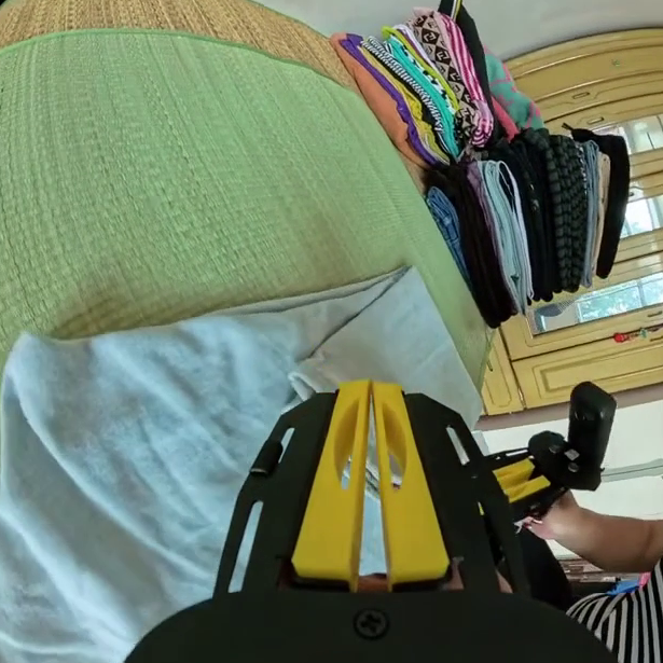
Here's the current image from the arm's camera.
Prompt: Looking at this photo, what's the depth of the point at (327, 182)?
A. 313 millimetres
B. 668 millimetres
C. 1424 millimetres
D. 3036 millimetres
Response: A.

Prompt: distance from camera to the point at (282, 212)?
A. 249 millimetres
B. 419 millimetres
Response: A.

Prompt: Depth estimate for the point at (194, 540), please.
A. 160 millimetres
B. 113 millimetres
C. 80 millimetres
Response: B.

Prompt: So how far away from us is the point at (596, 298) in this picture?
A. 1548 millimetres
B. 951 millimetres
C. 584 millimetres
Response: B.

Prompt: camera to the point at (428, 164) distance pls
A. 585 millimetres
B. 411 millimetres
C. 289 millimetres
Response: A.

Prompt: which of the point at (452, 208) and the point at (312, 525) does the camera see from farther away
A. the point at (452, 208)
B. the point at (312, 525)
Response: A.

